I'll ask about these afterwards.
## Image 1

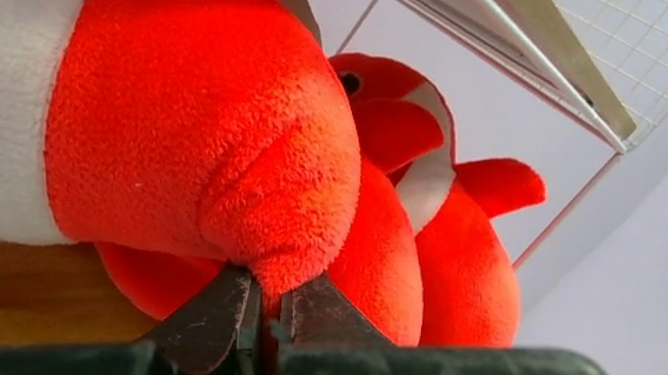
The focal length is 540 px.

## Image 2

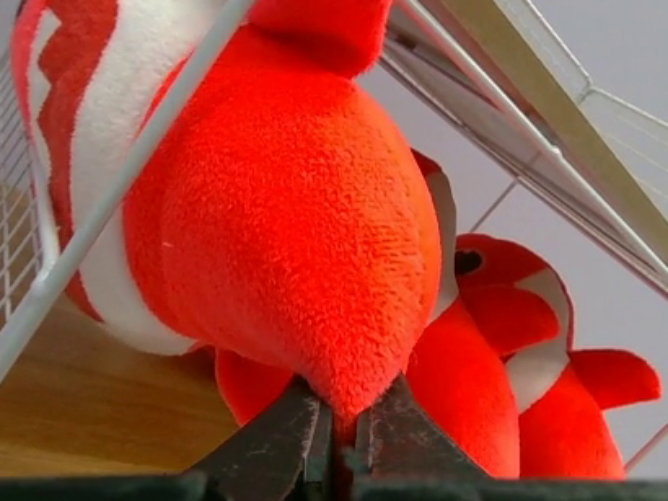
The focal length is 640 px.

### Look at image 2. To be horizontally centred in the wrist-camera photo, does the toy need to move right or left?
left

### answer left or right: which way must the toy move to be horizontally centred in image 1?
left

